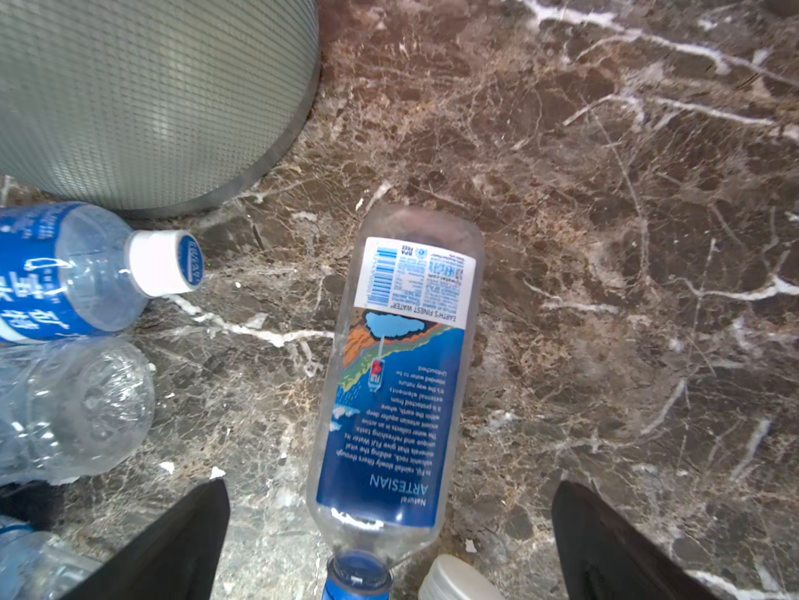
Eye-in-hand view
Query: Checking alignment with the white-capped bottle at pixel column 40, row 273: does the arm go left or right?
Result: Going by the photo, left.
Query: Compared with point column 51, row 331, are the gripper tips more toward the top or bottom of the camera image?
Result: The gripper tips are nearer the bottom of the camera image than point column 51, row 331.
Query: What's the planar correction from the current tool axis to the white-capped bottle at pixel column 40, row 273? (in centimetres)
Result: It's 14.7cm to the left and 3.6cm up.
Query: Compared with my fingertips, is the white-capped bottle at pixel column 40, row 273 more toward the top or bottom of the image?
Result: The white-capped bottle at pixel column 40, row 273 is nearer the top of the image than the fingertips.
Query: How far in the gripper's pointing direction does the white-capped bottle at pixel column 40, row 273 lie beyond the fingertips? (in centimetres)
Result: 7.5cm or so.
